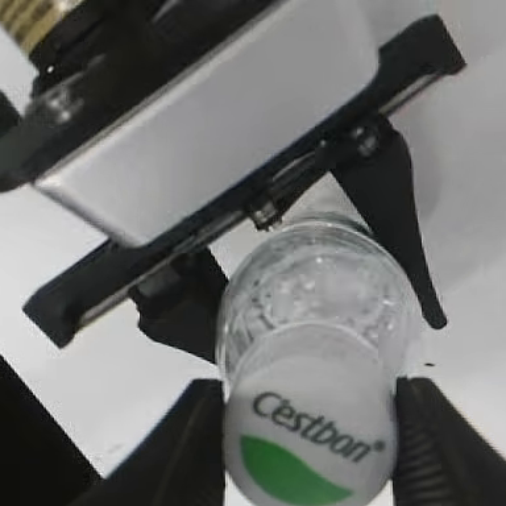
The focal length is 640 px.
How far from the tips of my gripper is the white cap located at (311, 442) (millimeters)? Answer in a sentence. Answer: The gap from the gripper tips to the white cap located at (311, 442) is around 11 millimeters.
